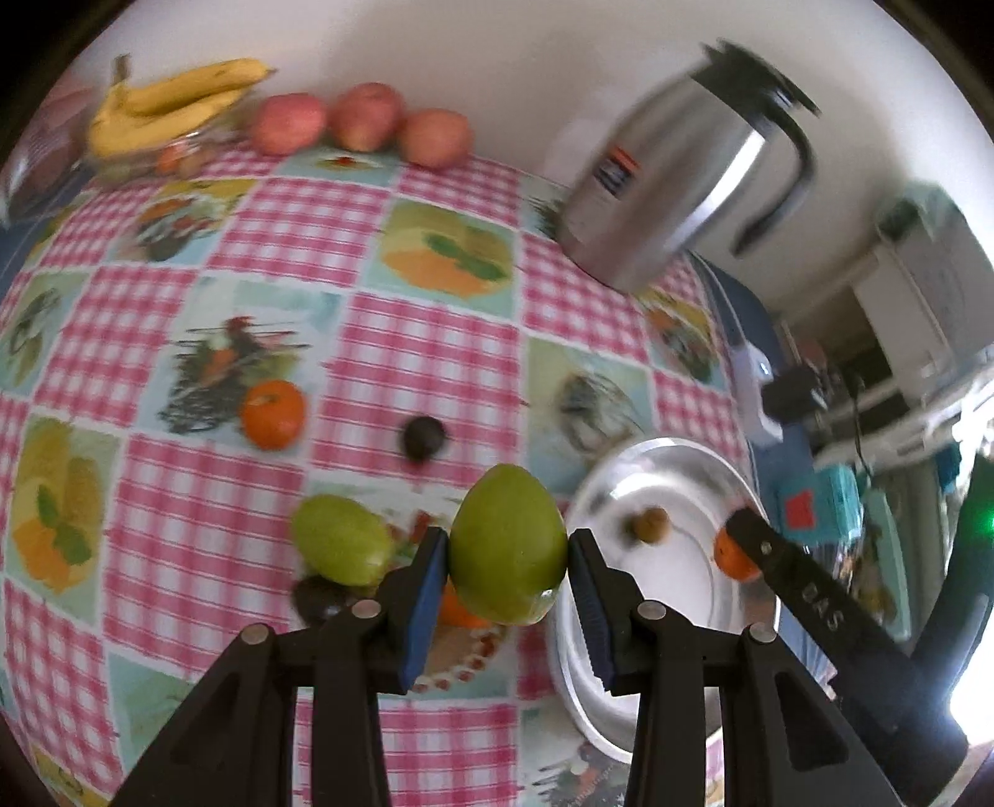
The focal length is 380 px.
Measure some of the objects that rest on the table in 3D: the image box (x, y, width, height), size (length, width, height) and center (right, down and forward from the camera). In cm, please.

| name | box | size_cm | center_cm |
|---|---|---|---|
| dark round fruit | [401, 415, 46, 47] | [2.2, 2.2, 1.9] | [-4.2, 2.0, 20.5] |

